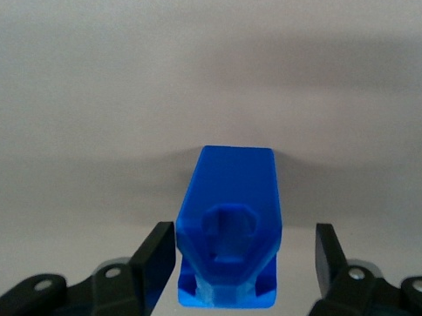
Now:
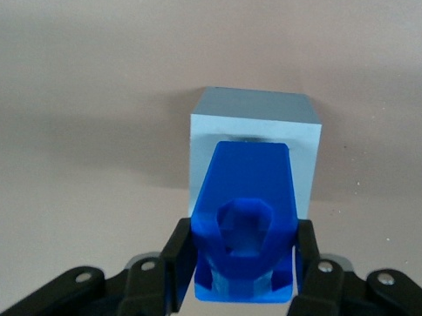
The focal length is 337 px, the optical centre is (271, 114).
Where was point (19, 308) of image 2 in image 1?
on the gripper
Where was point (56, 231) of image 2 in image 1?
out of view
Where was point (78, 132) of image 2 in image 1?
[420, 244]
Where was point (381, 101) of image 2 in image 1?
out of view
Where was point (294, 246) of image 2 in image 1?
on the gripper
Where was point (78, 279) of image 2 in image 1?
on the gripper
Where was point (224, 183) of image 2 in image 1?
moved
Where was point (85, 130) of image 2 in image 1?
out of view
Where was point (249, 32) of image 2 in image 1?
out of view
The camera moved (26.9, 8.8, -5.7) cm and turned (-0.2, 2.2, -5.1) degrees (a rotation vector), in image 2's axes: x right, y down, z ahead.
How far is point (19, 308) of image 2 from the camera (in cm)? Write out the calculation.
In image 1: it moves with the camera, so can't triangulate
Depth by eye ≈ 8.5 cm
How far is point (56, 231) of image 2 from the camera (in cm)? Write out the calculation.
In image 1: out of view, so can't triangulate
Depth by eye ≈ 33.9 cm
